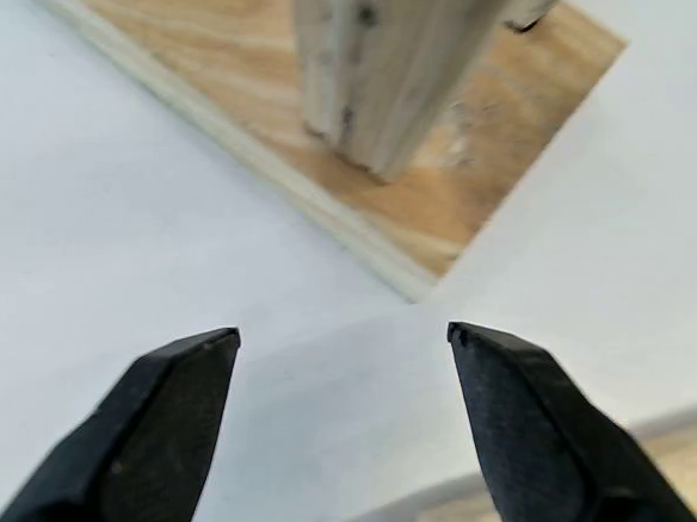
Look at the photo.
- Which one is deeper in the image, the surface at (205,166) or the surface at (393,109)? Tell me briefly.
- The surface at (205,166) is further away.
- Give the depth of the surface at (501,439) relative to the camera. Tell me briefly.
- 7 cm or so.
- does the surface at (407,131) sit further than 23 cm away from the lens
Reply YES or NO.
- NO
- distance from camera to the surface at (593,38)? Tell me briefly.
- Roughly 16 cm from the viewpoint.
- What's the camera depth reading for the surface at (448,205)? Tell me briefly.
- I'd say 12 cm.
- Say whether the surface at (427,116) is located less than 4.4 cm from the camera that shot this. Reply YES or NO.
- NO
